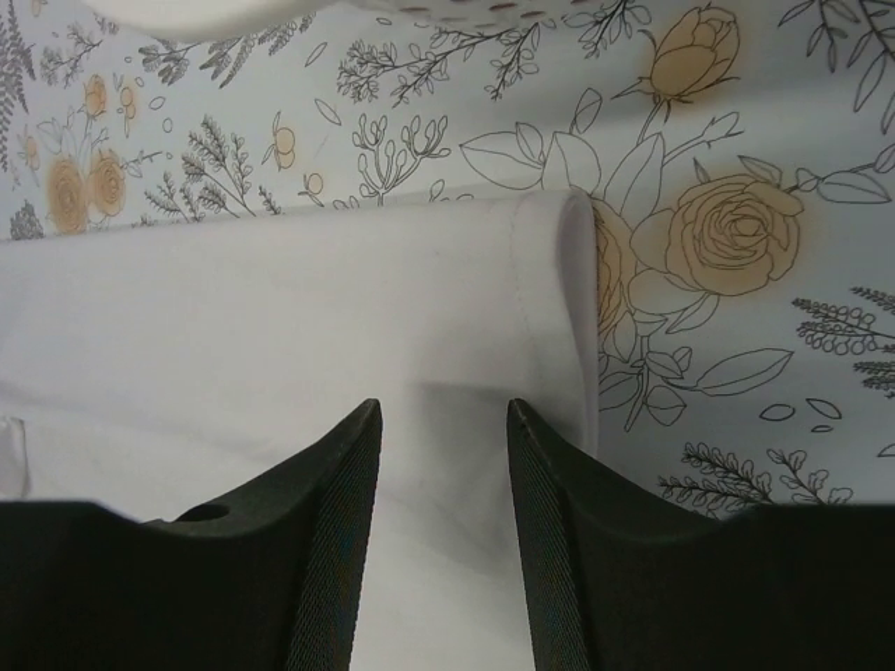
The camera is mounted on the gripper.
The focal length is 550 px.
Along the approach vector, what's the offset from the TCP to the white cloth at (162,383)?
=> The white cloth at (162,383) is 0.064 m ahead.
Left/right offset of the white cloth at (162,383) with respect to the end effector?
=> Close to 0.129 m left.
